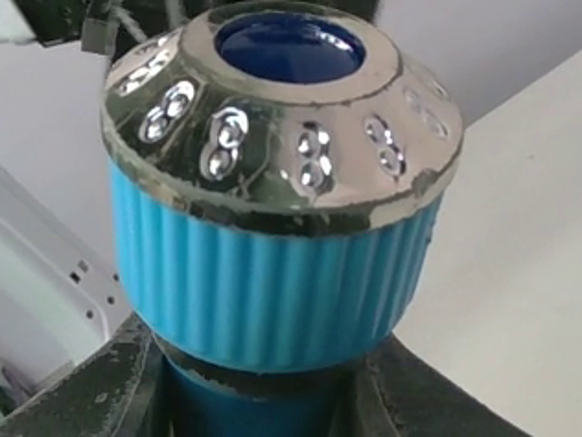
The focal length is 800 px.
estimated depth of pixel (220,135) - 7.1 cm
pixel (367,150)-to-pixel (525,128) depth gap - 70.0 cm
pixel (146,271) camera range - 7.9 cm
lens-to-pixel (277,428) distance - 9.2 cm
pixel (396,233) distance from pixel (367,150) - 0.8 cm
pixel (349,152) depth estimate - 7.2 cm
